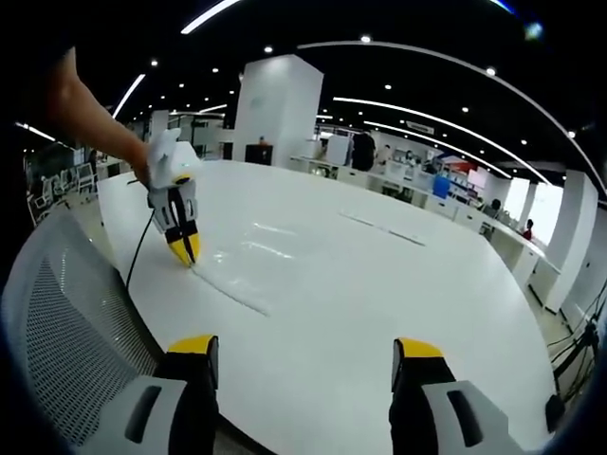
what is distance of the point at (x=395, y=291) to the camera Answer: About 31.7 centimetres.
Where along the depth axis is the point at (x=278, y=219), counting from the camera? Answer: Its depth is about 51.7 centimetres.
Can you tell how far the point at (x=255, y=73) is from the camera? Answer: Estimated at 232.9 centimetres.
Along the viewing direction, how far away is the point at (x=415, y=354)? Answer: Its depth is about 7.7 centimetres.
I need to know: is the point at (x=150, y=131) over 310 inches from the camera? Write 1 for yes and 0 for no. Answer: 0
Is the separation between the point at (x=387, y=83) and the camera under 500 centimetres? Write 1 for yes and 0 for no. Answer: 1
